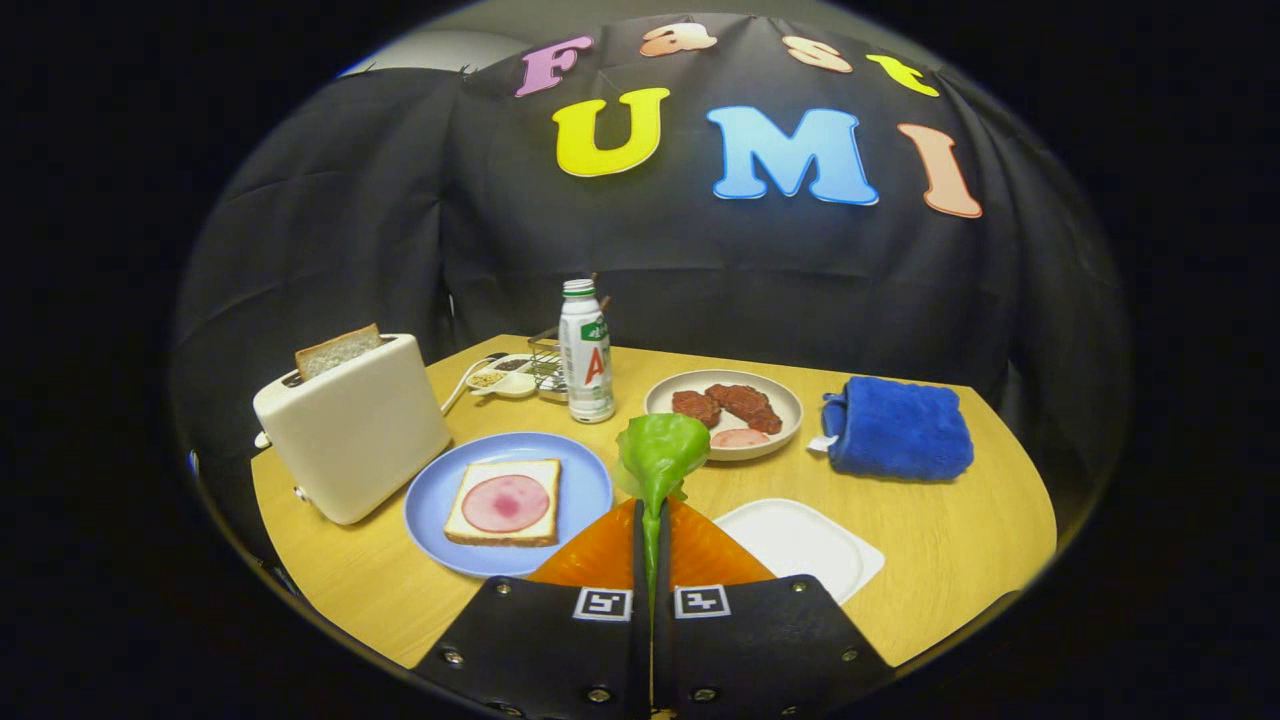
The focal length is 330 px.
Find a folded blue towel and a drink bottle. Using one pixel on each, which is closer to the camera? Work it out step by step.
Folded blue towel: at (897, 427), depth ~ 26.7 cm
Drink bottle: at (585, 350), depth ~ 39.0 cm
Depths: 26.7 < 39.0
Closer: folded blue towel
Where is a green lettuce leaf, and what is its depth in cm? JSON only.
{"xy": [660, 451], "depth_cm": 14.7}
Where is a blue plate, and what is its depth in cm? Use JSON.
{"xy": [431, 500], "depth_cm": 24.7}
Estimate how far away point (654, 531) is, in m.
0.109
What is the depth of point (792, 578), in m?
0.064
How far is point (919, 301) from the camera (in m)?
0.490
